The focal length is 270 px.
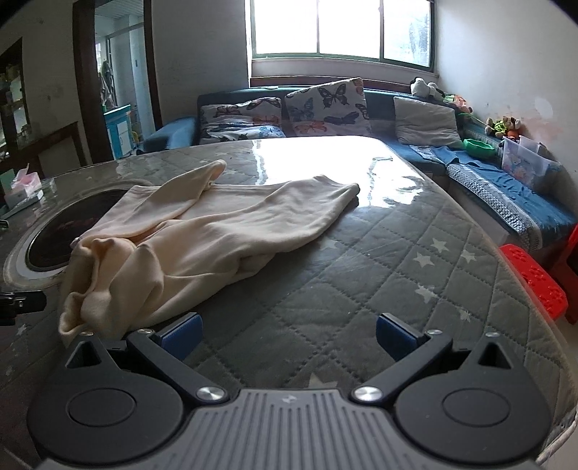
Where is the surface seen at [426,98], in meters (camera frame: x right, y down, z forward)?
(1.158, -1.292, 1.792)

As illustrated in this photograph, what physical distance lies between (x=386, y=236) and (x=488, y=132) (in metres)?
2.117

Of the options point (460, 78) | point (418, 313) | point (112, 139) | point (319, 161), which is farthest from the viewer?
point (112, 139)

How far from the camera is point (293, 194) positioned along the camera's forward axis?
0.316 m

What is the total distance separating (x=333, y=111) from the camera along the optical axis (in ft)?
5.637

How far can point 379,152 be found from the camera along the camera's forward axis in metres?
0.509

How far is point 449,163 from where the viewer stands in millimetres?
1409

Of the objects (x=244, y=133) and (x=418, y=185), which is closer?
(x=418, y=185)

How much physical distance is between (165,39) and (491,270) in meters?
2.379

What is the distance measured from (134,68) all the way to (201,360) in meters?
4.642

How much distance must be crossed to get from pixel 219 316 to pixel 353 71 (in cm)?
278.8

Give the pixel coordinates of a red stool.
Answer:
(534, 282)

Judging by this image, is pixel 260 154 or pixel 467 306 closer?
pixel 467 306

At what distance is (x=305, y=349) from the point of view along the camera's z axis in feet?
0.557

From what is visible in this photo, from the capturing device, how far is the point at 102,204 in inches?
14.75

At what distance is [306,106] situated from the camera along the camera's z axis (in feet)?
5.623

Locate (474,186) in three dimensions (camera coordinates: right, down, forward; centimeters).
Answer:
(102.1, -35.4, 119.7)

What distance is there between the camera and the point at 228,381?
0.151 meters

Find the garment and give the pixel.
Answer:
(202,235)
